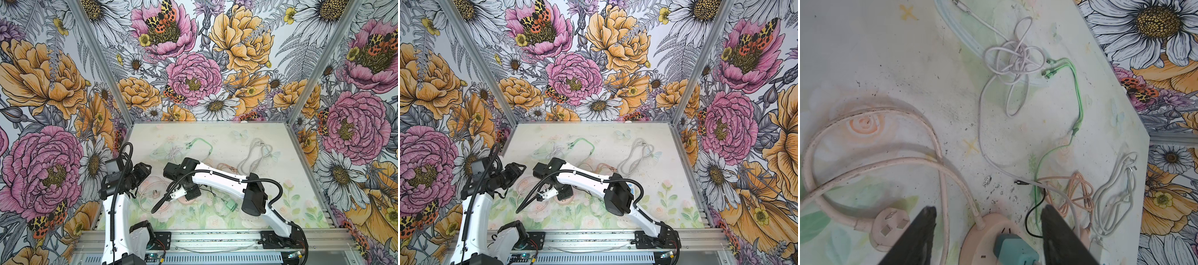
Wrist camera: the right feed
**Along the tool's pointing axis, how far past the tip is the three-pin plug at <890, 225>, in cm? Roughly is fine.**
Roughly 6 cm.

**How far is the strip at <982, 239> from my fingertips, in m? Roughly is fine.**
Roughly 0.20 m.

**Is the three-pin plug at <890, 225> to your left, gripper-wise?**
Yes.

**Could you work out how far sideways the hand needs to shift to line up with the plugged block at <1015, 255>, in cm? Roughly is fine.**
3 cm right.

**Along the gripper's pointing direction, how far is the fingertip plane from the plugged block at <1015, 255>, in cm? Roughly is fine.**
Roughly 7 cm.

